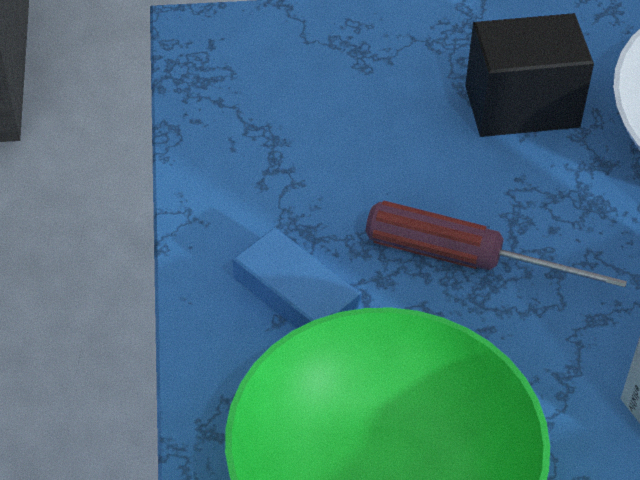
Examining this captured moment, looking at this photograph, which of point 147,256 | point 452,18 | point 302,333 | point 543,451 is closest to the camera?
point 543,451

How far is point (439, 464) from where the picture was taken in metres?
0.676

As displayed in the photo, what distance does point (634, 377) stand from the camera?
2.239ft

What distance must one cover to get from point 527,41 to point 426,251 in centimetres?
13.6

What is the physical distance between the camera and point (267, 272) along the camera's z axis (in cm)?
73.1

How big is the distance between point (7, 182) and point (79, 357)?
334mm

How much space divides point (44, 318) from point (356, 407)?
127.5 centimetres

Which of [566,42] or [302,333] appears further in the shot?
[566,42]

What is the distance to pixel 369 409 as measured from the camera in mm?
694

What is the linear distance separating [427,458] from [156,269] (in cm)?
18.0

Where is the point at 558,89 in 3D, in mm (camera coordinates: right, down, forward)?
(132, -83, 795)

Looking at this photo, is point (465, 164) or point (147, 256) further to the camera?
point (147, 256)

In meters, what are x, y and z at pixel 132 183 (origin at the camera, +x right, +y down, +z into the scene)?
(-0.269, -0.081, 2.064)

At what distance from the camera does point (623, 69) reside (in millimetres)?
796

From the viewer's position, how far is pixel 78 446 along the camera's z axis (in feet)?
5.852

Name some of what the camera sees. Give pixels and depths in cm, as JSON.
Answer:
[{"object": "screwdriver", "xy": [451, 240], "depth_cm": 74.4}]

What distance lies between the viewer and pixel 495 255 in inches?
29.19

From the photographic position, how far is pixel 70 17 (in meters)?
2.289
